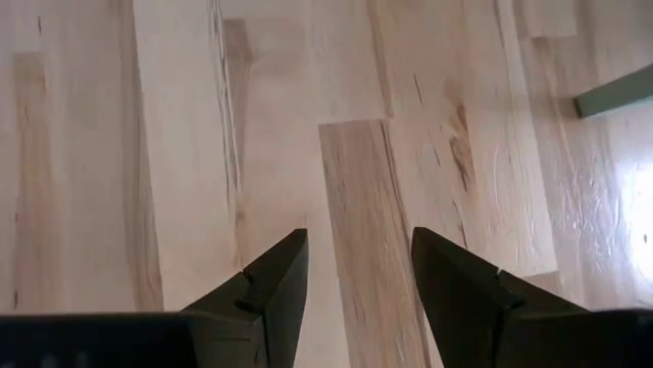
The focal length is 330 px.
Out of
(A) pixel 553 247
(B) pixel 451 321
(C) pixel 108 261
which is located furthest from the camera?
(A) pixel 553 247

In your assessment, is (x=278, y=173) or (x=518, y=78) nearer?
(x=278, y=173)

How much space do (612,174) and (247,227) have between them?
22.3 centimetres

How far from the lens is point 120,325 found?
36 mm

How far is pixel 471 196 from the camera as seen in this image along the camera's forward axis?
19.1cm

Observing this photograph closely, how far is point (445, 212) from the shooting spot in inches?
7.38

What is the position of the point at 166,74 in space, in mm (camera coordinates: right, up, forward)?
(-88, 58, 173)

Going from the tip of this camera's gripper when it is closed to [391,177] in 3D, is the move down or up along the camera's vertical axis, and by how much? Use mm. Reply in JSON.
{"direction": "up", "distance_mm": 23}

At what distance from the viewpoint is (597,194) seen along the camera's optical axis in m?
0.203

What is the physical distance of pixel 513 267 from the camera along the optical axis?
190mm

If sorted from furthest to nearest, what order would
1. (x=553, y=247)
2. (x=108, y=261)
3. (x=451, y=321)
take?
(x=553, y=247), (x=108, y=261), (x=451, y=321)

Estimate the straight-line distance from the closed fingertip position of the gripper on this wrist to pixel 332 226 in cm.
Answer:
6.9

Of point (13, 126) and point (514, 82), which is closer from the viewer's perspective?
point (13, 126)

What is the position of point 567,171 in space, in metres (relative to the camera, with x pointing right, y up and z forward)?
(0.143, 0.009, 0.201)

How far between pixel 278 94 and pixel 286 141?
0.026 m

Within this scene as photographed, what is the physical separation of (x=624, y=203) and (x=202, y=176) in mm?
251

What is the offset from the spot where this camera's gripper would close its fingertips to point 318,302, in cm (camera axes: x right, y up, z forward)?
(-1.8, -4.2, 6.4)

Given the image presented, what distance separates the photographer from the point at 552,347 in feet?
0.156

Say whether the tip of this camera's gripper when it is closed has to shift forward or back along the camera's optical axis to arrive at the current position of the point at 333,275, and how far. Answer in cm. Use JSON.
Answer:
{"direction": "forward", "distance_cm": 6.6}

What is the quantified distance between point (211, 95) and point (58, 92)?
0.244ft

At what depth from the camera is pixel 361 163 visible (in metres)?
0.183

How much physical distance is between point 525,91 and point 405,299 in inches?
5.69

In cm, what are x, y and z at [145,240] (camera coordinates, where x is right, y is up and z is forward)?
(-9.3, -2.7, 16.4)

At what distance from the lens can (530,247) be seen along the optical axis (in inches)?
7.59

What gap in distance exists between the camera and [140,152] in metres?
0.168

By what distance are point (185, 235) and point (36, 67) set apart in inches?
4.41
